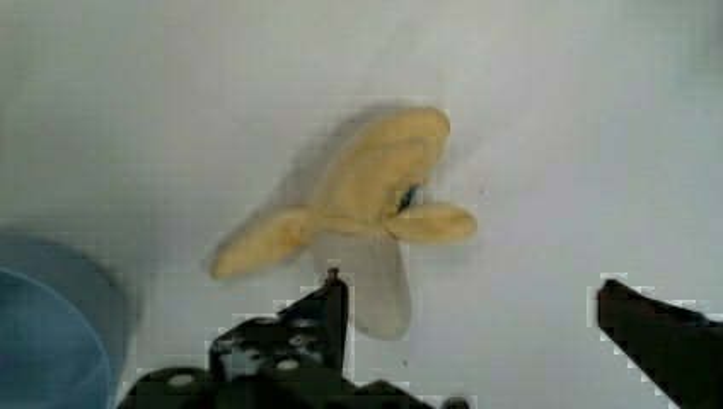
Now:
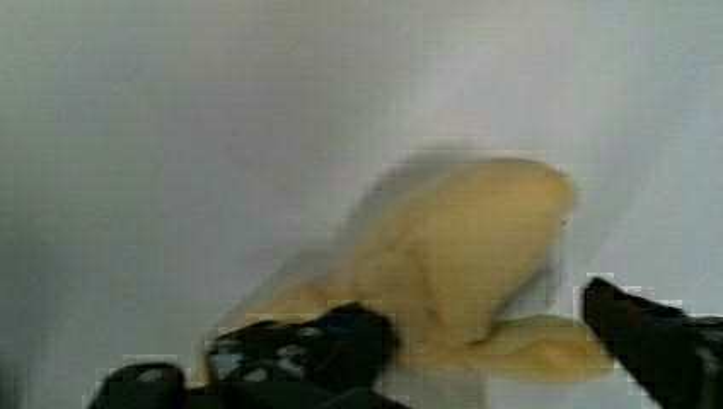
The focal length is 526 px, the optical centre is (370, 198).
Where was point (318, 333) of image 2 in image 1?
on the gripper
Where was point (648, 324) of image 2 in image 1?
on the gripper
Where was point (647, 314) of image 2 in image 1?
on the gripper
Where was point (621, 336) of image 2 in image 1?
on the gripper
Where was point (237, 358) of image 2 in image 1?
on the gripper
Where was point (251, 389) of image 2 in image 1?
on the gripper
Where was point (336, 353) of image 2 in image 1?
on the gripper
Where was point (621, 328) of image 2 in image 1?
on the gripper
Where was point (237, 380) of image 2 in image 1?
on the gripper
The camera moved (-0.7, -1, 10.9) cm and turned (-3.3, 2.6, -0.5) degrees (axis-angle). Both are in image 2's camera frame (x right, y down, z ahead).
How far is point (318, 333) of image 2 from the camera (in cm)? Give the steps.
In image 1: it moves with the camera, so can't triangulate
Depth ≈ 11.9 cm
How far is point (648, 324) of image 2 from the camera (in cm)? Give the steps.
In image 1: it moves with the camera, so can't triangulate
Depth ≈ 13.3 cm
